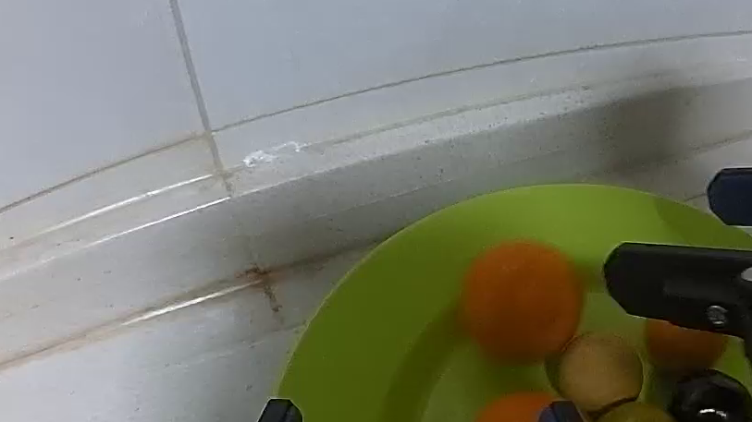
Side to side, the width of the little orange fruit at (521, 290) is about 4.0 centimetres.
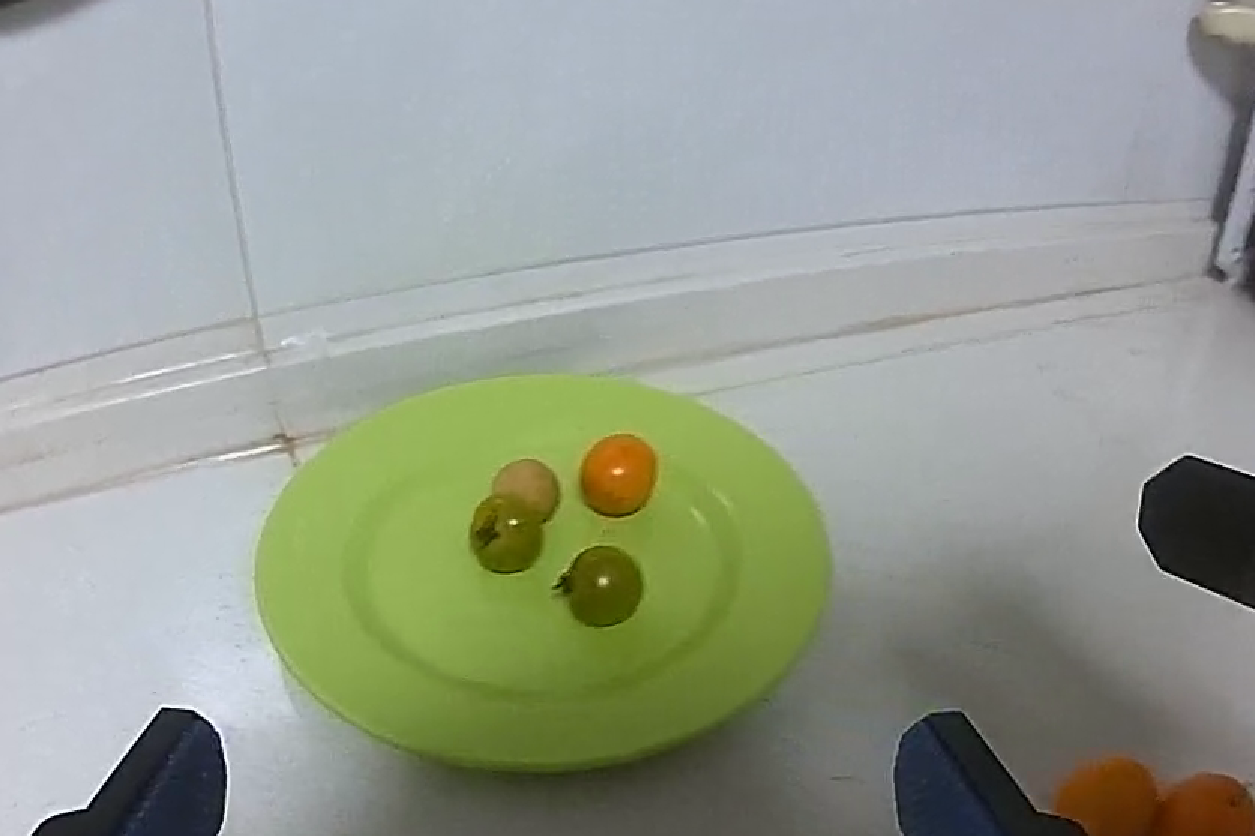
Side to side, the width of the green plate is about 21.5 centimetres.
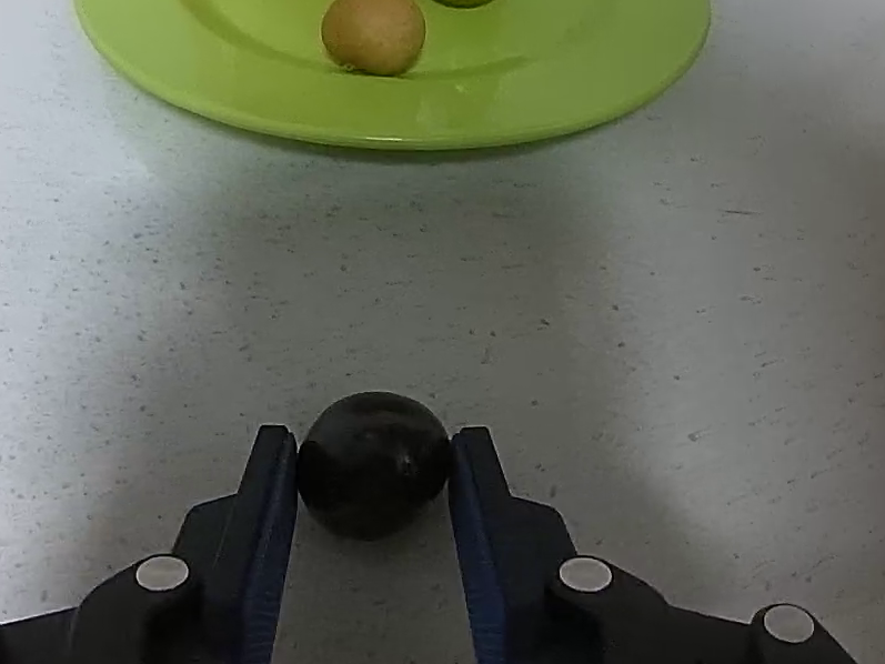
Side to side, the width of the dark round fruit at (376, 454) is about 2.7 centimetres.
